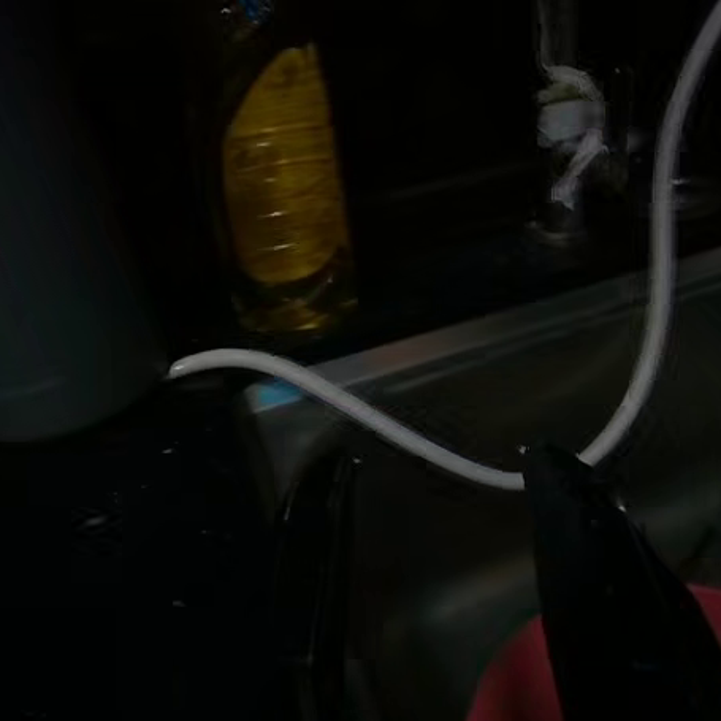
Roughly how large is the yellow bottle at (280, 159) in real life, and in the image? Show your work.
True span ~ 15.7 cm
Endpoints: (270, 61), (298, 329)
Span in pixels = sqrt((298 - 270)**2 + (329 - 61)**2) = 269 px
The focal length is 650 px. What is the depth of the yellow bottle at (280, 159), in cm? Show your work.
Distance = focal length * true span / span in pixels = 650 * 15.7 / 269 = 37.9 cm
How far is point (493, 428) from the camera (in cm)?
43.8
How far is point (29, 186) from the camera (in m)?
0.283
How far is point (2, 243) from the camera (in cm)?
28.3
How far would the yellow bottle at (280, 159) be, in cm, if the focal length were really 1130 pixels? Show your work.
Distance = focal length * true span / span in pixels = 1130 * 15.7 / 269 = 66.0 cm
